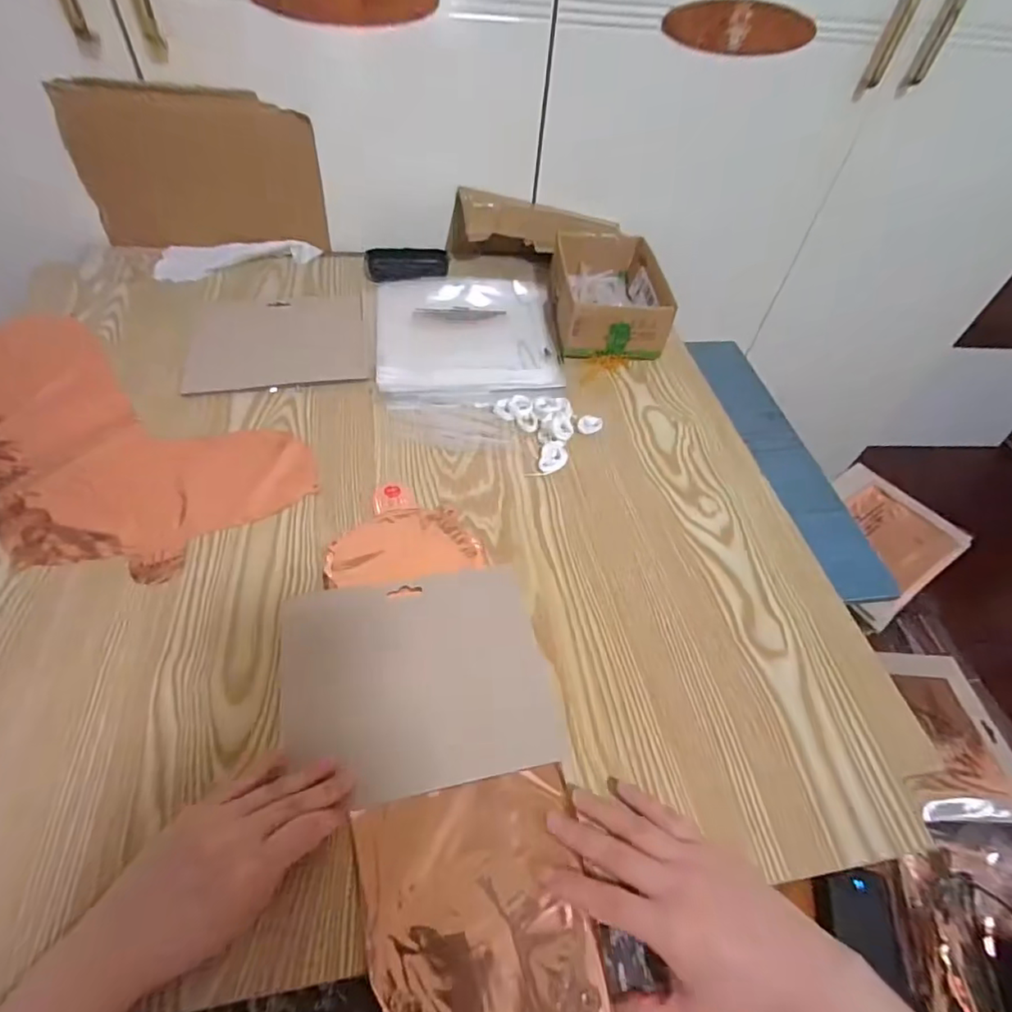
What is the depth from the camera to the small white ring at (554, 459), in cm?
55.2
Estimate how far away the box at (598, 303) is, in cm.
70.4
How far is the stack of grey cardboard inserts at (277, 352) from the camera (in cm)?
64.0
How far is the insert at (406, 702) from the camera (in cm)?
41.1
